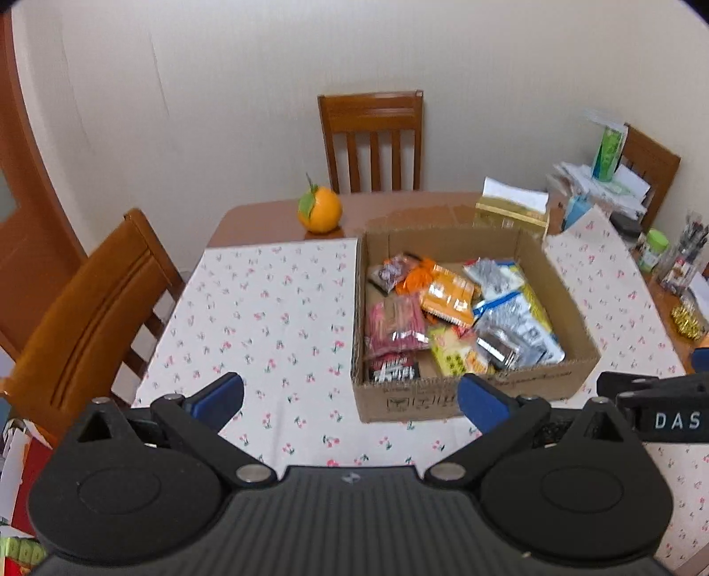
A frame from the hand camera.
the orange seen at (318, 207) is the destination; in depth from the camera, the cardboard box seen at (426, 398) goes farther
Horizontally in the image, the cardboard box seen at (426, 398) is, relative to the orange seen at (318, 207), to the right.
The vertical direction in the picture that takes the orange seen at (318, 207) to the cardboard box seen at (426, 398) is down.
